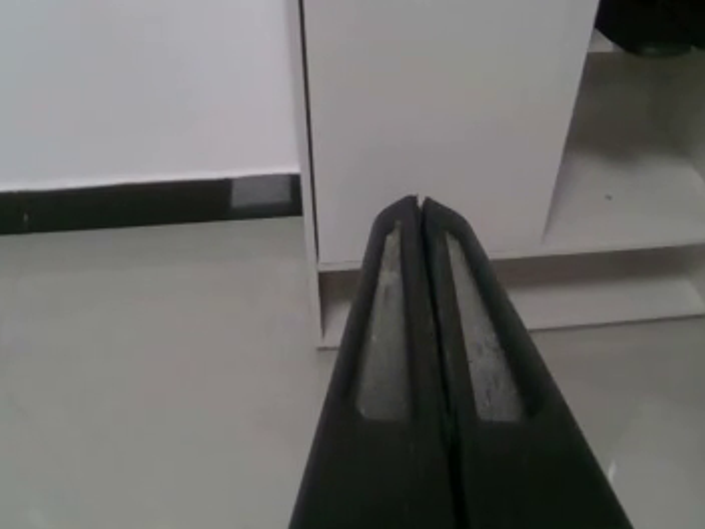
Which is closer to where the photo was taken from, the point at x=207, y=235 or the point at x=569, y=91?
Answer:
The point at x=569, y=91.
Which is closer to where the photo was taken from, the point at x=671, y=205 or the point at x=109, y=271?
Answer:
The point at x=671, y=205.
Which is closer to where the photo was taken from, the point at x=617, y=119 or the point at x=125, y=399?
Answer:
The point at x=125, y=399.
